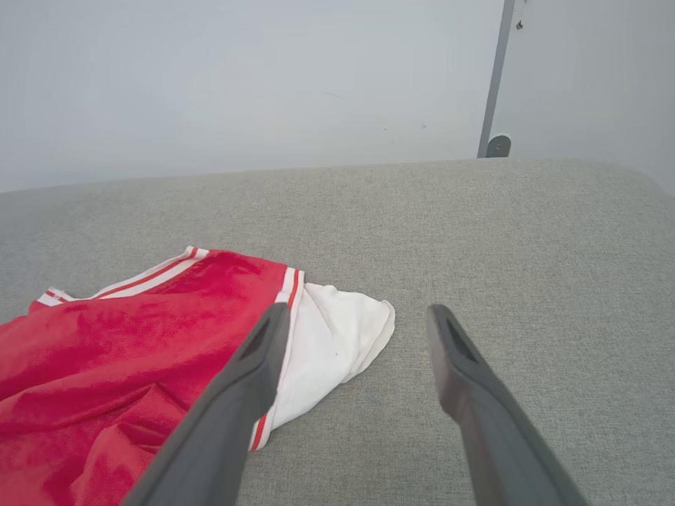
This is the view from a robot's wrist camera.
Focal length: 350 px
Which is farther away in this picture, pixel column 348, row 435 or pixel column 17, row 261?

Pixel column 17, row 261

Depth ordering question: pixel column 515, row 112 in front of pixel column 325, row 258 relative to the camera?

Nope

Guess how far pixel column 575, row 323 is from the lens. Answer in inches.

10.3 in

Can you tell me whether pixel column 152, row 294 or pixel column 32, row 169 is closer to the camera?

Pixel column 152, row 294

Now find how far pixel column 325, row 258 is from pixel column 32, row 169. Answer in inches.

28.2 in

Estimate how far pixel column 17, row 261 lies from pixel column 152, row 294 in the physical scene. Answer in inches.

9.1 in

